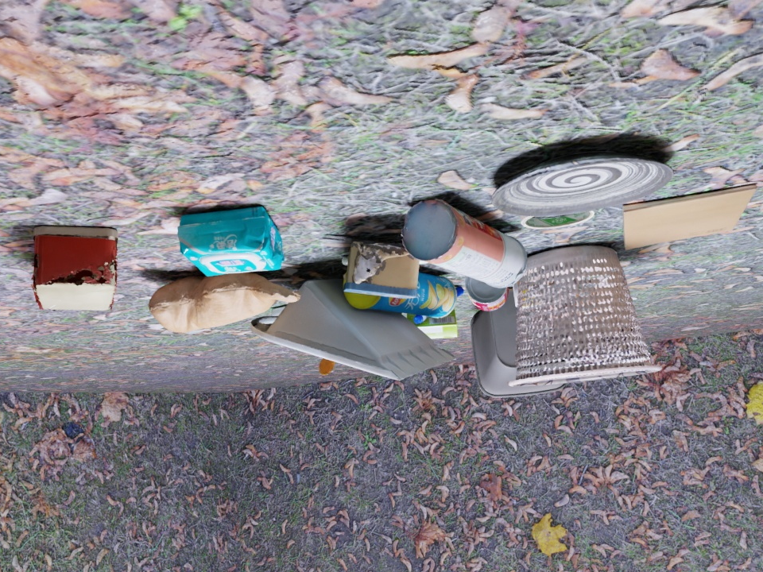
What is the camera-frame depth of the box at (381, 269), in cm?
91.0
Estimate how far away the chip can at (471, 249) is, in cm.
86.7
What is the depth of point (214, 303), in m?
0.979
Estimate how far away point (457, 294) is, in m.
1.244
